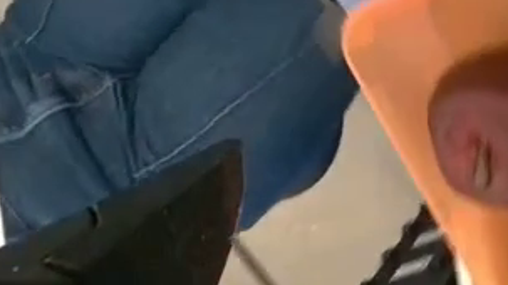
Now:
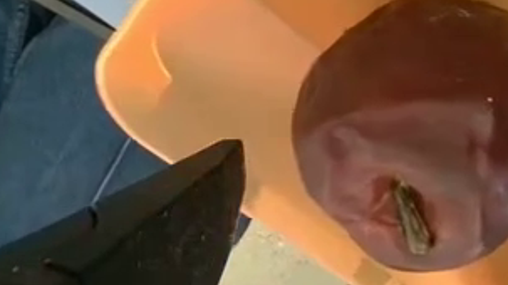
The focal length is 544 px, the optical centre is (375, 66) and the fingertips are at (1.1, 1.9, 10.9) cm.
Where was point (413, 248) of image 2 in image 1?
[476, 182]
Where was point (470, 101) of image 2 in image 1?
out of view
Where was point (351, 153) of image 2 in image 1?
[465, 117]
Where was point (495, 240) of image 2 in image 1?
out of view
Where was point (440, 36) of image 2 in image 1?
out of view
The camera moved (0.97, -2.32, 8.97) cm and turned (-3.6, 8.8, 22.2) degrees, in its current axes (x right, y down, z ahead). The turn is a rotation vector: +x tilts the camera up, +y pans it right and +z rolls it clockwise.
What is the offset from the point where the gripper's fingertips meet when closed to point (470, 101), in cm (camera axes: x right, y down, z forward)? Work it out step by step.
Match in image 1: out of view, so can't triangulate
Estimated depth ≈ 10.9 cm
Right of the camera = (x − centre x) × depth ÷ focal length = (470 − 375) × 10.9 ÷ 544 = 1.9 cm
Down from the camera = (y − centre y) × depth ÷ focal length = (101 − 66) × 10.9 ÷ 544 = 0.7 cm
Offset = (right, down, depth) − fingertips = (1.9, 0.7, 10.9) − (1.1, 1.9, 10.9) = (0.8, -1.2, 0.0) cm
Between the fingers? maybe
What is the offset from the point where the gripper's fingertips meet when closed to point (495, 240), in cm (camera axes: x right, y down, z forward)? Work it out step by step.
Match in image 1: out of view, so can't triangulate
Estimated depth ≈ 11.7 cm
Right of the camera = (x − centre x) × depth ÷ focal length = (495 − 375) × 11.7 ÷ 544 = 2.6 cm
Down from the camera = (y − centre y) × depth ÷ focal length = (240 − 66) × 11.7 ÷ 544 = 3.7 cm
Offset = (right, down, depth) − fingertips = (2.6, 3.7, 11.7) − (1.1, 1.9, 10.9) = (1.5, 1.8, 0.8) cm
Between the fingers? no
